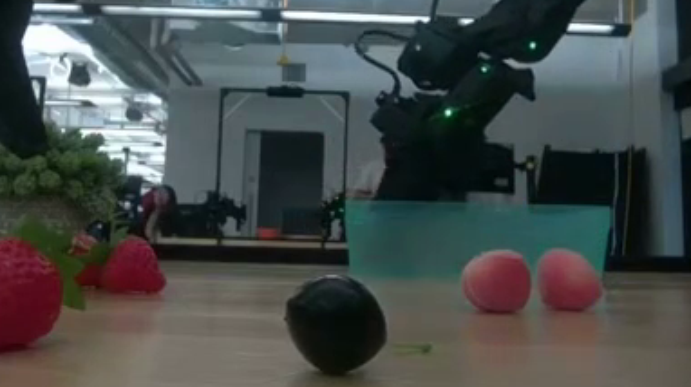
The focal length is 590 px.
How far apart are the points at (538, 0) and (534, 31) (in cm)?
3.0
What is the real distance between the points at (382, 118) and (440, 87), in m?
0.129
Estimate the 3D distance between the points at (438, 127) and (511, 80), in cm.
8.8
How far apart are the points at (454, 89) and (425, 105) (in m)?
0.035
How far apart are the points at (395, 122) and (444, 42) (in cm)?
14.4
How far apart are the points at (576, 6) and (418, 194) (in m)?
0.251
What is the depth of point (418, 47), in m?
0.666
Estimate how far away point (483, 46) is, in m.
0.641
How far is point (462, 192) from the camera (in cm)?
68.6
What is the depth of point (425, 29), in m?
0.675
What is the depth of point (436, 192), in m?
0.647
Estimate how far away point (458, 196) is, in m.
0.685
